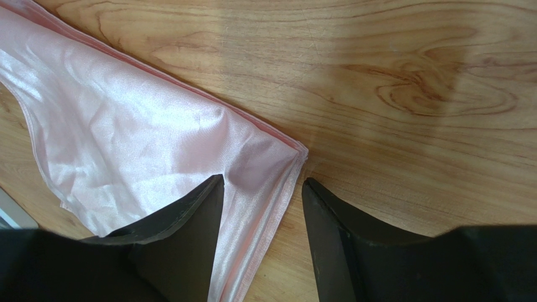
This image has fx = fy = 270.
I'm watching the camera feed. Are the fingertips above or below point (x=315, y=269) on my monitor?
Above
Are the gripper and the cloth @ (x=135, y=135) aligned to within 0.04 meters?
No
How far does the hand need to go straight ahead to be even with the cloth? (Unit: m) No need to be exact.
0.05 meters
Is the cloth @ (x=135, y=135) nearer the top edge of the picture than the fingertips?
Yes
